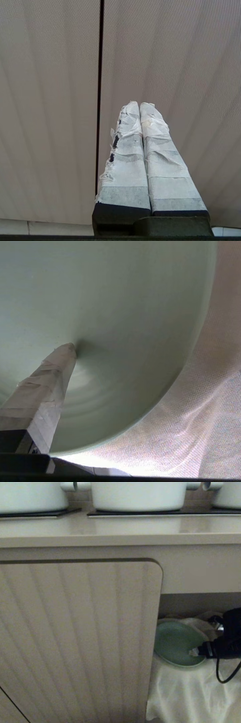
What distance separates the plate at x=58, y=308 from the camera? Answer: about 126 mm
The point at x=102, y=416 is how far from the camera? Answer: about 111 mm
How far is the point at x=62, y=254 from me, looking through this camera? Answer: about 116 mm
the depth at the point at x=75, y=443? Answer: about 108 mm
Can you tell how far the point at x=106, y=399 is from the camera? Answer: about 116 mm
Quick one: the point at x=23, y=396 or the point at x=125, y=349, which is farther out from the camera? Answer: the point at x=125, y=349
